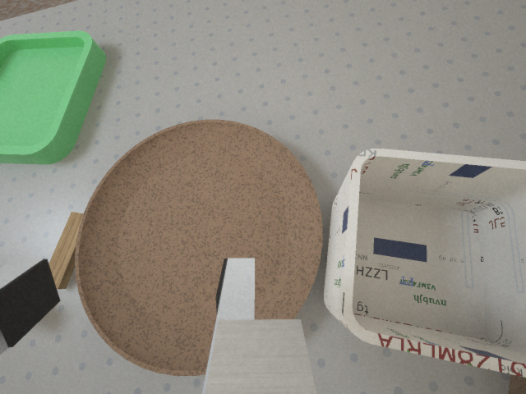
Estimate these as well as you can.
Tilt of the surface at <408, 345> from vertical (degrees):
89
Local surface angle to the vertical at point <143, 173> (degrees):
66
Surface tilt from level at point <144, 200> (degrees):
0
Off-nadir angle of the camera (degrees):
20
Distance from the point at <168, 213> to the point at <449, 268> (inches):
8.7
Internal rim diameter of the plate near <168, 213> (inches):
7.6
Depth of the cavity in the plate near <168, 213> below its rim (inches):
0.6
